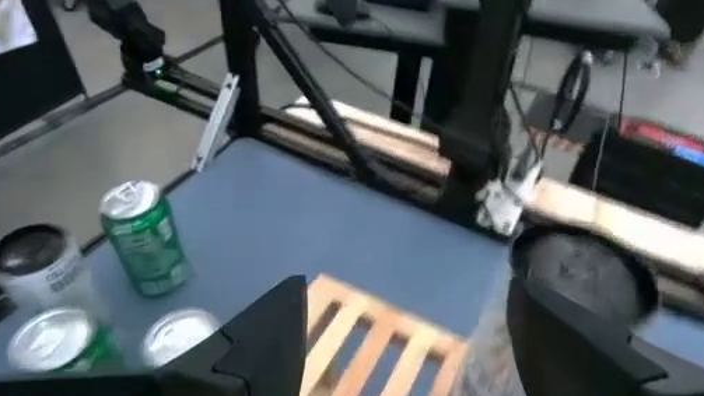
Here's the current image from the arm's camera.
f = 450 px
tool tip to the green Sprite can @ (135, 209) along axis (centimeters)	31.4
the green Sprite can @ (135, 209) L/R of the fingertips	left
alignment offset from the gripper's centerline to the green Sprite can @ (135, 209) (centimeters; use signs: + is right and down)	-24.2, 8.7
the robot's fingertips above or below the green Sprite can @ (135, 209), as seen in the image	below
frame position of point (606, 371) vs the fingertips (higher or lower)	lower
